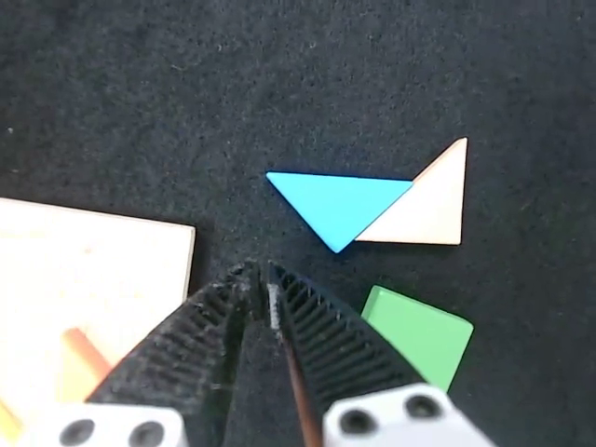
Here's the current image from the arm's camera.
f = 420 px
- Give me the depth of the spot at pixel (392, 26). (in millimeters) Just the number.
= 142
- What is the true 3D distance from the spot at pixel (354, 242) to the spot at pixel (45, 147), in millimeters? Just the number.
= 106
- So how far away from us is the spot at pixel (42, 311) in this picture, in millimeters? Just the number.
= 139
